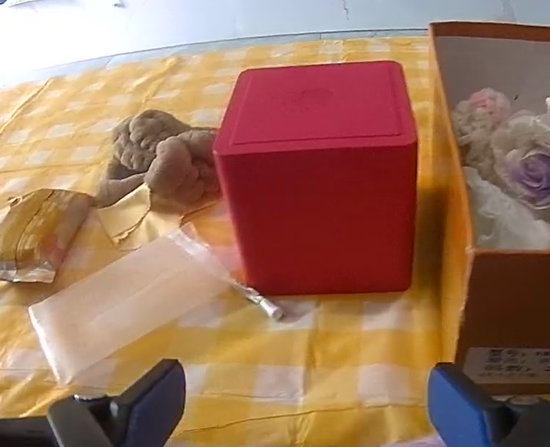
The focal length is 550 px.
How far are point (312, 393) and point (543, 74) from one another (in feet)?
1.148

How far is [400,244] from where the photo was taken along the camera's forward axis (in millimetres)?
343

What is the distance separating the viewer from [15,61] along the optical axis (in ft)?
6.654

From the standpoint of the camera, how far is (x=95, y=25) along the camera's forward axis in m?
1.913

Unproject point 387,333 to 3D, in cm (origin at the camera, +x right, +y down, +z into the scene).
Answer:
(7.1, 7.0, 34.1)

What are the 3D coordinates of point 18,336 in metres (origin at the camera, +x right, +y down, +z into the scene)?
(-0.197, 0.085, 0.383)

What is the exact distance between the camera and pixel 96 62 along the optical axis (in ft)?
6.450

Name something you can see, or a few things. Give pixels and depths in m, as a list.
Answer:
- purple flower (540,172): 0.344 m
- brown plush toy (155,157): 0.481 m
- red cube box (323,178): 0.317 m

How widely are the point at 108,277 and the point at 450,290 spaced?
252 millimetres

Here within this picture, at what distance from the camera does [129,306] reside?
0.382 meters

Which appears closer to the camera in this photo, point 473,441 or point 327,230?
point 473,441

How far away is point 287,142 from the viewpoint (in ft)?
1.028

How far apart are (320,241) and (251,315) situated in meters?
0.072

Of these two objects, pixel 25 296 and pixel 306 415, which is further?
pixel 25 296

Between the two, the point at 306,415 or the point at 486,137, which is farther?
the point at 486,137

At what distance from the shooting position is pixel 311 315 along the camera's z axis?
363 mm

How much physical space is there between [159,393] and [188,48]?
6.449 ft

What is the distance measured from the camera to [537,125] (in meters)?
0.351
